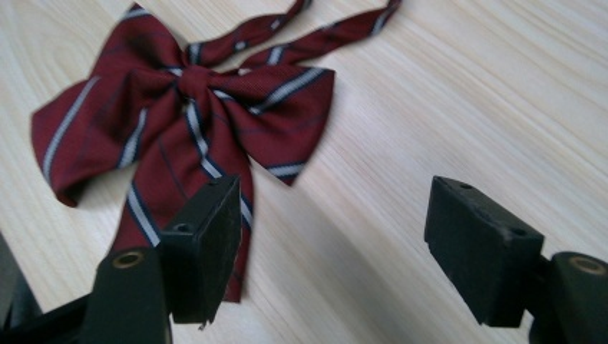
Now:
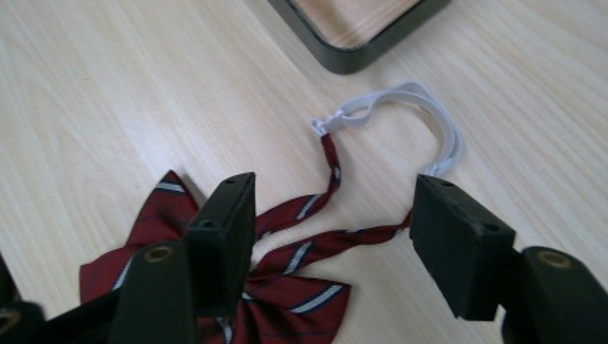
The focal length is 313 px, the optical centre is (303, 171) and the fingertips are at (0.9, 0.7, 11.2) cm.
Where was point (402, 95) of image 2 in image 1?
out of view
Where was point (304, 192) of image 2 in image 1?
[271, 10]
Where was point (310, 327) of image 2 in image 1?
[294, 121]
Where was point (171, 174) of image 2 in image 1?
[137, 6]
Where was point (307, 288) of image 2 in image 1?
[286, 71]
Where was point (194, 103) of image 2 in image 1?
out of view
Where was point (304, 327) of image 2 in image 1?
[287, 124]
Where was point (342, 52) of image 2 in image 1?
out of view
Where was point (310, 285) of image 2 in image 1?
[289, 68]
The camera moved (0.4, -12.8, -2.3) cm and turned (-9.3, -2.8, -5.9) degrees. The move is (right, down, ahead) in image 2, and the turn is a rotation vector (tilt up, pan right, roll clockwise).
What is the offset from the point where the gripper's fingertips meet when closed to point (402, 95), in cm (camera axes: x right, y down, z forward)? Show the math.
Match in image 1: out of view, so can't triangulate
Depth: about 17.2 cm
Right of the camera = (x - centre x) * depth / focal length = (402 - 303) * 17.2 / 313 = 5.4 cm
Down from the camera = (y - centre y) * depth / focal length = (95 - 171) * 17.2 / 313 = -4.2 cm
Offset = (right, down, depth) - fingertips = (5.4, -4.2, 17.2) - (0.9, 0.7, 11.2) = (4.5, -4.9, 6.0) cm
If I closed now, would that point be between the fingertips? no
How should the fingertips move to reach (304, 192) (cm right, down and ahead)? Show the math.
Match in image 1: (271, 10)
Lens distortion: small
Corrected for the turn = (271, 10) rotated by (9.3, 2.8, 5.9) degrees = (305, -62)
Shift in y = -62 - 192 = -254 px
Pixels from centre = -62 - 171 = -233 px
Depth = (focal length * move down - pixels from centre * move ahead) / shift = (313 * (-12.8) - (-233) * (-2.3)) / (-254) = (-4006.4 - 535.9) / (-254) = -4542.3 / (-254) = 17.9 cm
Right of the camera = (x - centre x) * depth / focal length = (304 - 303) * 17.9 / 313 = 0.1 cm
Down from the camera = (y - centre y) * depth / focal length = (192 - 171) * 17.9 / 313 = 1.2 cm
Offset = (right, down, depth) - fingertips = (0.1, 1.2, 17.9) - (0.9, 0.7, 11.2) = (-0.8, 0.5, 6.7) cm
If I closed now, would that point be between the fingertips? no
